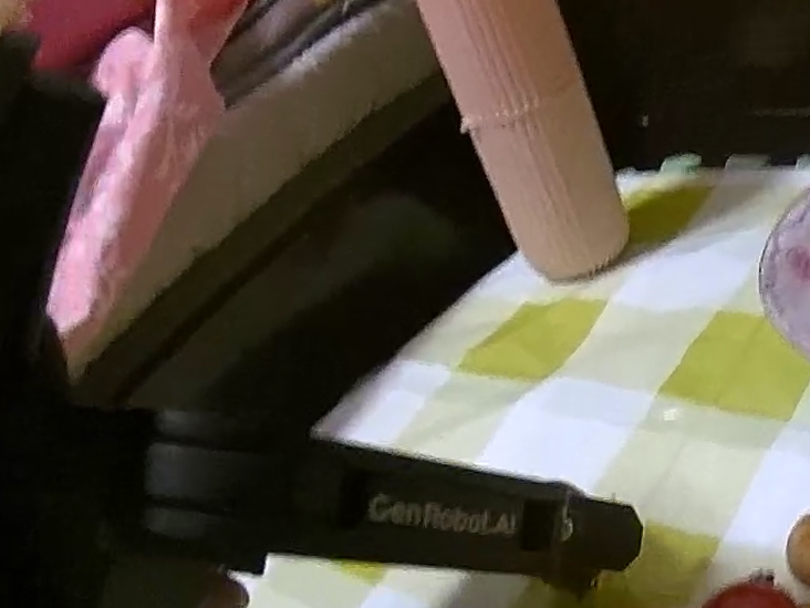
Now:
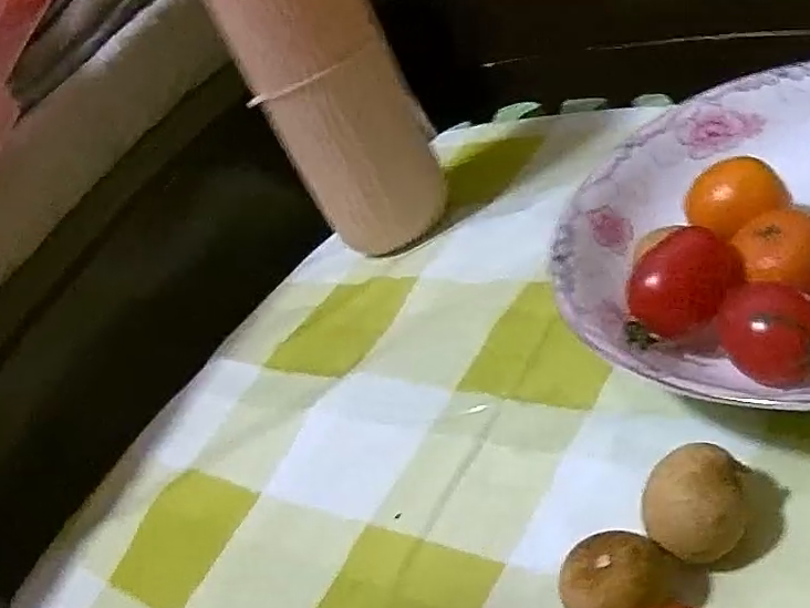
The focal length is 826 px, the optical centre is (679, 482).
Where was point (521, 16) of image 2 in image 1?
[679, 76]
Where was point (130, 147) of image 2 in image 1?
[315, 157]
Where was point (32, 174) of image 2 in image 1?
[226, 167]
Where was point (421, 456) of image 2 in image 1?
[630, 450]
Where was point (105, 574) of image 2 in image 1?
hidden
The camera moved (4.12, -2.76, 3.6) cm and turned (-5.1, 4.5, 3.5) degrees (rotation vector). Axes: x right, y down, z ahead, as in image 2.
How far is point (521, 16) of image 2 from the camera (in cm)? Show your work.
Same point in image 1: (679, 76)
Lens distortion: too large to triangulate
Estimated depth ≈ 45.1 cm
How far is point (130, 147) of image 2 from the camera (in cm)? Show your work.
Same point in image 1: (315, 157)
Lens distortion: too large to triangulate
Estimated depth ≈ 33.7 cm
